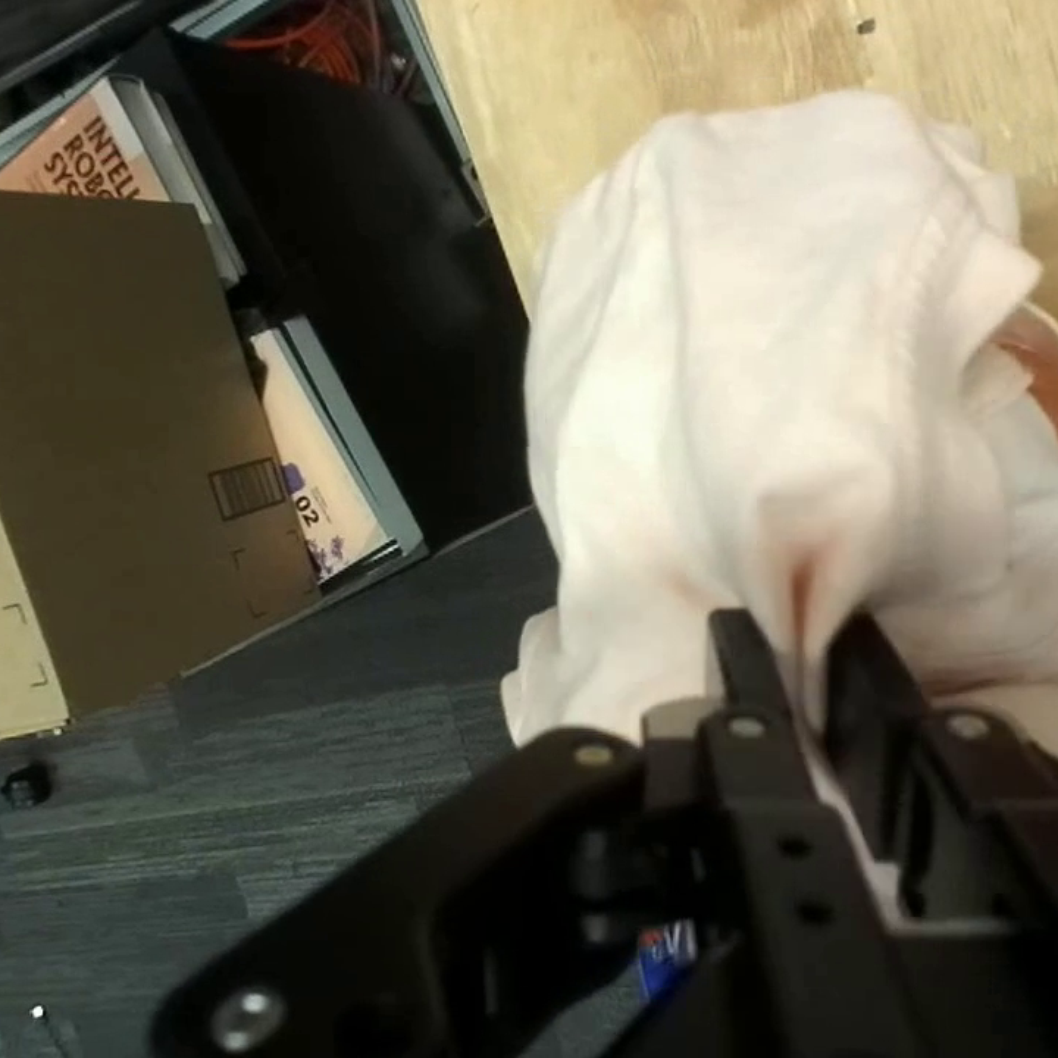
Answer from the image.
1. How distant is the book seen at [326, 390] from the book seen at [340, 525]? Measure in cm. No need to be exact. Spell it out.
Eleven centimetres
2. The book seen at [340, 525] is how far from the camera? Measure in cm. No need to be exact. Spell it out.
Eighty-eight centimetres
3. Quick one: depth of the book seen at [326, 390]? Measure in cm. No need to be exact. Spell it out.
Eighty-seven centimetres
